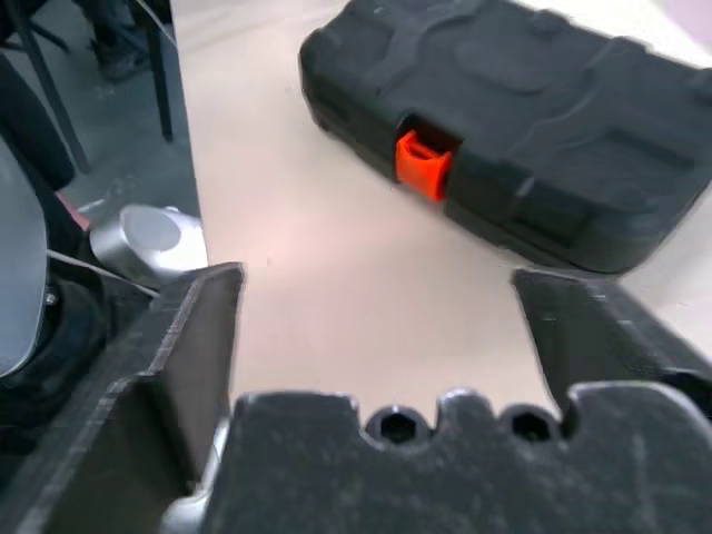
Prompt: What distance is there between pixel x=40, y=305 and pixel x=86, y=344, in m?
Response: Roughly 0.048 metres.

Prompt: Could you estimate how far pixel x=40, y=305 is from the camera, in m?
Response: Roughly 0.303 metres.

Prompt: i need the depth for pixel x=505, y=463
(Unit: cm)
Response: Roughly 4.7 centimetres.

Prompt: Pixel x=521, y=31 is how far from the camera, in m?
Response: Roughly 0.261 metres.

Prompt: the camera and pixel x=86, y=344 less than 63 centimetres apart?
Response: Yep.

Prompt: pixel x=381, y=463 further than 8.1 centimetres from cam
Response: Nope.

